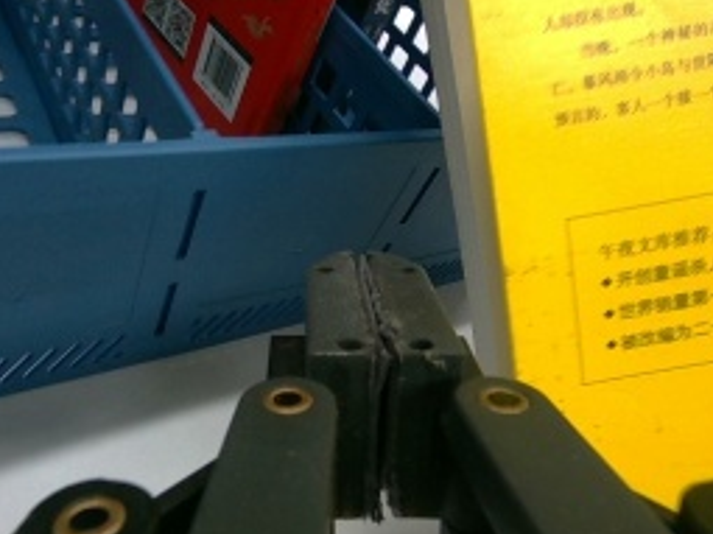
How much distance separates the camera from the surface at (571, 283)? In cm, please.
Roughly 13.8 centimetres.

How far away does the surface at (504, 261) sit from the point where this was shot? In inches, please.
Roughly 5.4 inches.

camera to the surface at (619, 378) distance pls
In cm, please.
Roughly 13.9 centimetres.

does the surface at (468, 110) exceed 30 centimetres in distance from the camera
No.

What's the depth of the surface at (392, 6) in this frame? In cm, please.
Roughly 23.8 centimetres.

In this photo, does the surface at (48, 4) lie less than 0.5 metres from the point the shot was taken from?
Yes.

